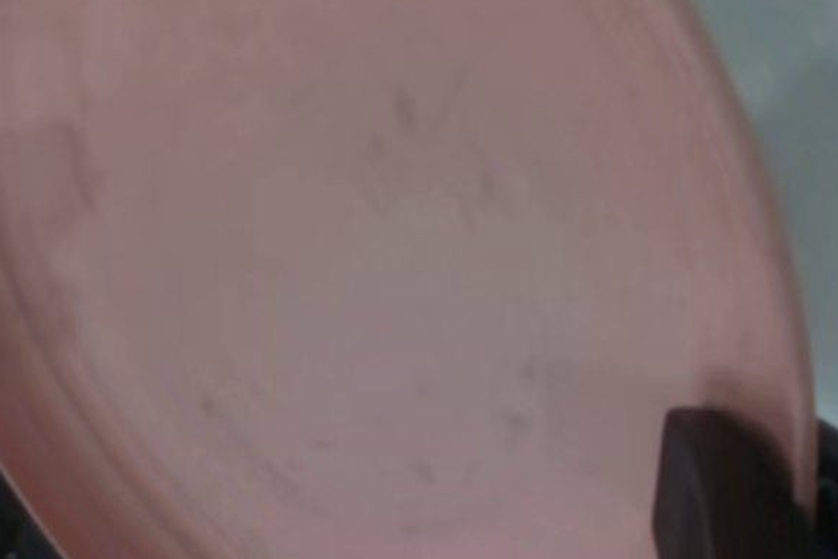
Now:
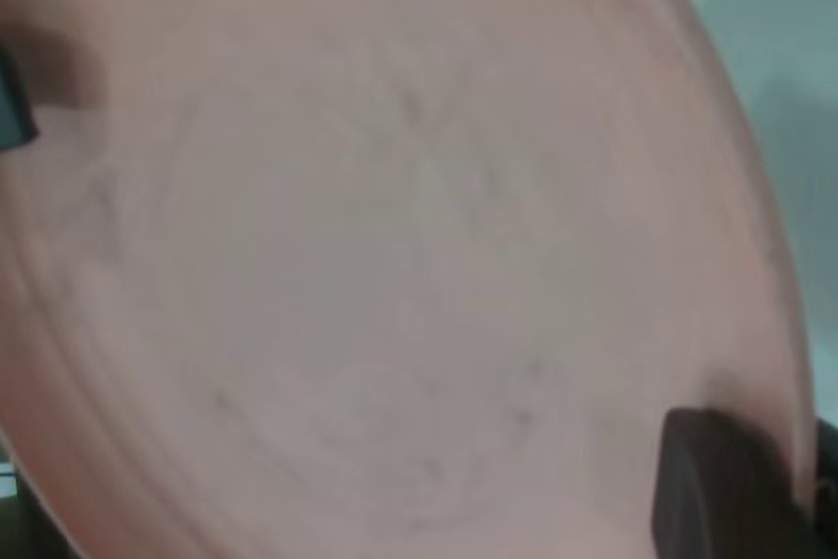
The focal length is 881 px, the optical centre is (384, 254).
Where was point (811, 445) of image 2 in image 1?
on the gripper
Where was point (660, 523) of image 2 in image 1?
on the gripper
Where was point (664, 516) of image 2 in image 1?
on the gripper
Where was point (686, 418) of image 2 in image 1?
on the gripper
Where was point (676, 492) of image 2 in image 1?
on the gripper
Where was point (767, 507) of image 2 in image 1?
on the gripper
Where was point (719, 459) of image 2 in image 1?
on the gripper
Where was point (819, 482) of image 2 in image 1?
on the gripper
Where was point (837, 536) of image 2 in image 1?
on the gripper
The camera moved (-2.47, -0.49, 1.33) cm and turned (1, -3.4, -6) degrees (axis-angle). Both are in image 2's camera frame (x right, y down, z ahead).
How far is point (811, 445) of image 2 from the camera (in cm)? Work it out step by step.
In image 1: it moves with the camera, so can't triangulate
Depth ≈ 10.9 cm
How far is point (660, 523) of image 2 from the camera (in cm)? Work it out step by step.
In image 1: it moves with the camera, so can't triangulate
Depth ≈ 11.8 cm
